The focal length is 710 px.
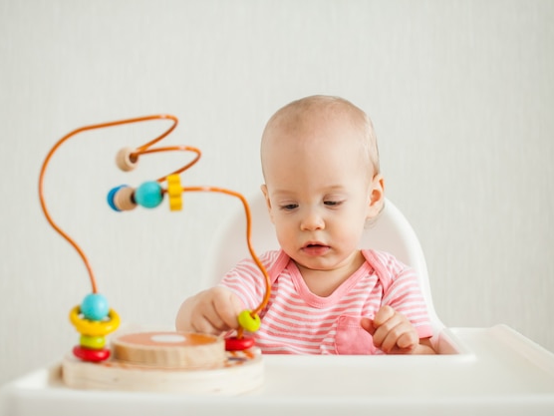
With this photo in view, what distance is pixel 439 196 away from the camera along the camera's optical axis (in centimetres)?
212

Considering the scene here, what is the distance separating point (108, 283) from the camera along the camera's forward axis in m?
2.23

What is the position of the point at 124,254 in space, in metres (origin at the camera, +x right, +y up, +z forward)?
(-0.48, -0.15, 2.22)

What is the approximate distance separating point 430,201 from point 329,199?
4.11ft

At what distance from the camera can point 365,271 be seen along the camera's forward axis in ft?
3.28

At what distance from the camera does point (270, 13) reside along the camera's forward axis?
7.14 feet

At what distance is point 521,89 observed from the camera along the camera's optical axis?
2.10 meters

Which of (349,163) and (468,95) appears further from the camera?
(468,95)

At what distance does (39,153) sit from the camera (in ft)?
7.36

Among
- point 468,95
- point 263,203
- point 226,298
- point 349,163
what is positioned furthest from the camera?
point 468,95

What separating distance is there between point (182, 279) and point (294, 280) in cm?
126

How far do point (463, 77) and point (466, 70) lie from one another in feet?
0.07

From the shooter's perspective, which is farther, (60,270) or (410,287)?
(60,270)

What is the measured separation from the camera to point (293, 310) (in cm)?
97

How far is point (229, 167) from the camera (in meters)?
2.16

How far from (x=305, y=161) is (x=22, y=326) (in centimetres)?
167

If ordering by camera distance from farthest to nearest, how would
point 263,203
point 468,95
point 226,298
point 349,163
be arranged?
point 468,95 > point 263,203 > point 349,163 > point 226,298

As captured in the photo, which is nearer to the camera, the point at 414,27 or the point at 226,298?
the point at 226,298

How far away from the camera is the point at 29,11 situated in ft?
7.46

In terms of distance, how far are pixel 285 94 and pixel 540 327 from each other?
1057 mm

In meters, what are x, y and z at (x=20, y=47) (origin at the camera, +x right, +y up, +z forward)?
(-0.82, 0.51, 2.26)

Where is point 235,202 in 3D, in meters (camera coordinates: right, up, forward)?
(-0.12, 0.02, 2.08)

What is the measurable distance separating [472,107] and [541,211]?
1.24 feet
